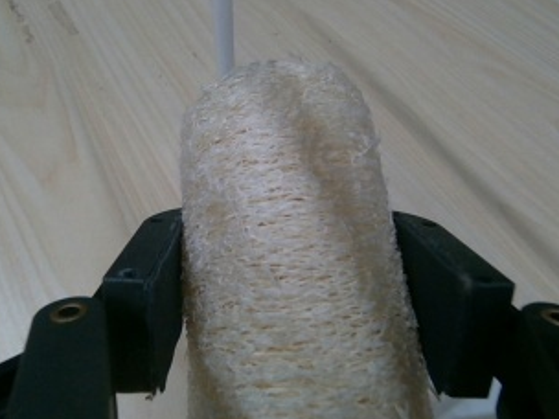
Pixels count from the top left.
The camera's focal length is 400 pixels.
The distance from the camera to the spot at pixel (52, 169) is 0.19 meters.
The distance between the lens and the spot at pixel (92, 278) is 0.17 meters.
Measured in 3D, the distance from the spot at pixel (548, 177) to the spot at pixel (92, 278) is 0.23 meters.
Measured point to point, the spot at pixel (410, 13) and the spot at pixel (396, 199) are 0.15 meters apart.
Out of the spot at pixel (548, 177) and the spot at pixel (410, 13), closest to the camera is the spot at pixel (548, 177).
The estimated distance from the spot at pixel (548, 276) to the spot at pixel (35, 63) is 0.29 meters.
For the spot at pixel (35, 63) versus the spot at pixel (548, 276), closer to the camera is the spot at pixel (548, 276).
